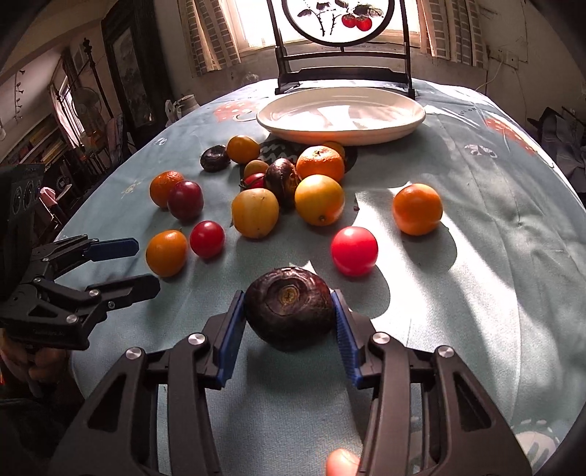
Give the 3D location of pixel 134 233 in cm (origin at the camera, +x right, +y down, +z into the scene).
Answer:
(-18.4, -0.7, 22.2)

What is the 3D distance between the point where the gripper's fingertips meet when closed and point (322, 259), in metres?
0.04

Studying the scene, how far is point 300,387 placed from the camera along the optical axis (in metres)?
0.10

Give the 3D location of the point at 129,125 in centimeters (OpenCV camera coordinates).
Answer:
(-142.0, -99.6, 141.7)

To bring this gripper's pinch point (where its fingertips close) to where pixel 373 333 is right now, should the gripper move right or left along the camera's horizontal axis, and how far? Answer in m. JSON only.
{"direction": "right", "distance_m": 0.032}

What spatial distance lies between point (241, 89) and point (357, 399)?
0.87 metres

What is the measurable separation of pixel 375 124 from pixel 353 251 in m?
0.25

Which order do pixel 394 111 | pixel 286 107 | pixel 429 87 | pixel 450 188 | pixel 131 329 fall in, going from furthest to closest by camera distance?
pixel 429 87 → pixel 286 107 → pixel 394 111 → pixel 450 188 → pixel 131 329

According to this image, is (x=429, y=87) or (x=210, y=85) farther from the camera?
(x=210, y=85)

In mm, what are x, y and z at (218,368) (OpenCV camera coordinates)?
(-25, 45, 66)

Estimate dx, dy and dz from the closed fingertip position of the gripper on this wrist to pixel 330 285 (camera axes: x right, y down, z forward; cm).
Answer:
(2.4, -0.7, 1.0)

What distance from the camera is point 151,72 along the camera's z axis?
1.04 meters

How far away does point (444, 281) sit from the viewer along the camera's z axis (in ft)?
0.39

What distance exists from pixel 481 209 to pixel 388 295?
0.14 m

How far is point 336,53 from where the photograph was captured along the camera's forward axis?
0.43 metres

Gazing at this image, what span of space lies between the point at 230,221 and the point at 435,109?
1.379 ft

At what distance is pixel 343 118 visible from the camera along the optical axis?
310 mm

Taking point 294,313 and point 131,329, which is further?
point 131,329

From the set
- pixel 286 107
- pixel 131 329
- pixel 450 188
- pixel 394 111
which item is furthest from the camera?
pixel 286 107

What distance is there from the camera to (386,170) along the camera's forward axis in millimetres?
208

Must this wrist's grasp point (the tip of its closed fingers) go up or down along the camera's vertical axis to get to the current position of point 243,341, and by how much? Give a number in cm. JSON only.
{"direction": "down", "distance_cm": 2.4}

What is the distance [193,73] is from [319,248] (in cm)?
145.1

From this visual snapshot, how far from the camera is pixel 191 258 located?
0.18 meters

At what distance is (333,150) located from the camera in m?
0.20

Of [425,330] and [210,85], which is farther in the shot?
[210,85]

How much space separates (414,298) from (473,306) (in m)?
0.04

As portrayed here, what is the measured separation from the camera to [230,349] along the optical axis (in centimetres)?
8.1
